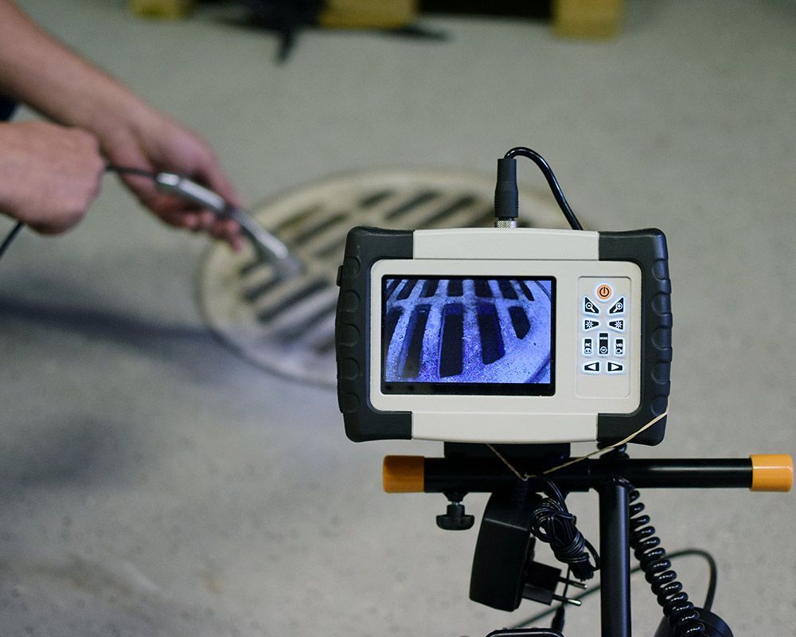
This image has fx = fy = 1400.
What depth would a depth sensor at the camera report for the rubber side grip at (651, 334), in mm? 822 millimetres.
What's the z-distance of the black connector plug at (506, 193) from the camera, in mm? 862 millimetres.
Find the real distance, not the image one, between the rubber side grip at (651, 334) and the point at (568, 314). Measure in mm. 50 millimetres.
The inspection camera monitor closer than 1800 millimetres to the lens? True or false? True.
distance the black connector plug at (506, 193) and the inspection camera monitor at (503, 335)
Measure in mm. 90 millimetres.
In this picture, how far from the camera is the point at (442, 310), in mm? 835 millimetres.
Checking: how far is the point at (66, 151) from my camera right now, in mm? 1195 millimetres.
